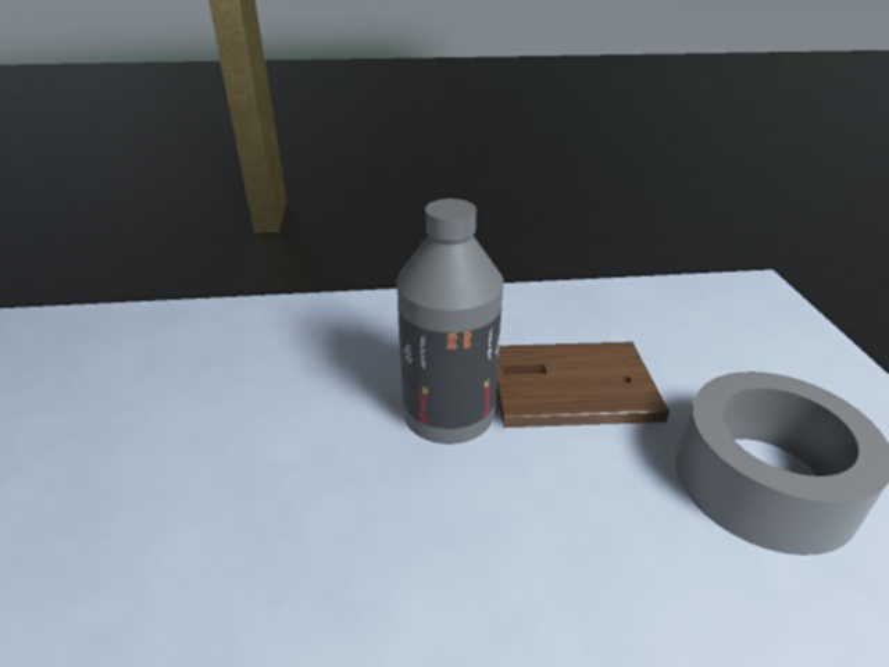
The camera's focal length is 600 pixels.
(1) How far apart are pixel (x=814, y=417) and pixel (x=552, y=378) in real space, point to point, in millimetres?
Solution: 175
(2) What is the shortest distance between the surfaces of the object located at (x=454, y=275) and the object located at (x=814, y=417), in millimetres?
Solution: 128
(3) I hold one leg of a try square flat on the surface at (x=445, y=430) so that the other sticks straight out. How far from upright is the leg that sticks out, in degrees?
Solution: 89
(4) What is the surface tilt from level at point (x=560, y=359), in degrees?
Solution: 0
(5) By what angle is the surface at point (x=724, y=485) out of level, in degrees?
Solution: 90
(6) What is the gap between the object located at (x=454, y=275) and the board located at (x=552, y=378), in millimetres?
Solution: 4
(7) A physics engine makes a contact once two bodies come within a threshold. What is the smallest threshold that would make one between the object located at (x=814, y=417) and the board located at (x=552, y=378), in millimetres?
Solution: 17
